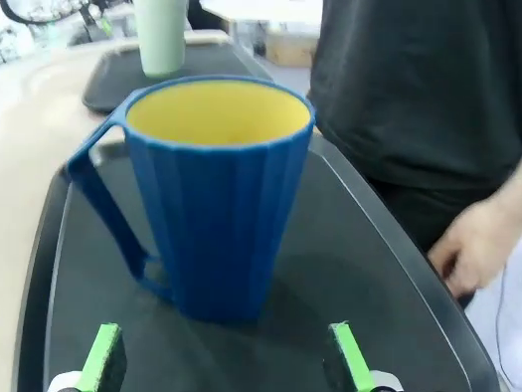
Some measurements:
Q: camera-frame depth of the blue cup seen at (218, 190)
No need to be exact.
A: Approximately 13 centimeters.
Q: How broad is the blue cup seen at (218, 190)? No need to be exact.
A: Somewhere near 10 centimeters.
